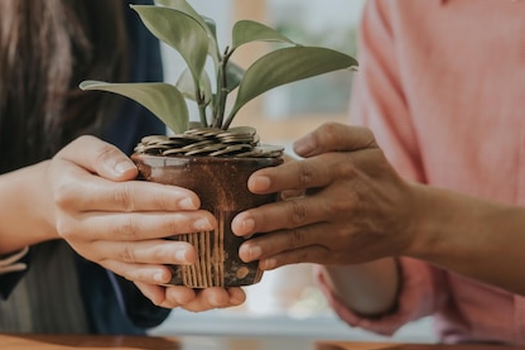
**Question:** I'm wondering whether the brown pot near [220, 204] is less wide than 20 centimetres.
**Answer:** yes

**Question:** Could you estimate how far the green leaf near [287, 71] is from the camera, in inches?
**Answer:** around 41.1 inches

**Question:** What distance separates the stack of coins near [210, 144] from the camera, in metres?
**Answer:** around 1.010 metres

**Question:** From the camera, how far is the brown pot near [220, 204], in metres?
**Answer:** around 1.016 metres

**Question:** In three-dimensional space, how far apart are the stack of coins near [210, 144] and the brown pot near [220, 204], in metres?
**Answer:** around 0.046 metres

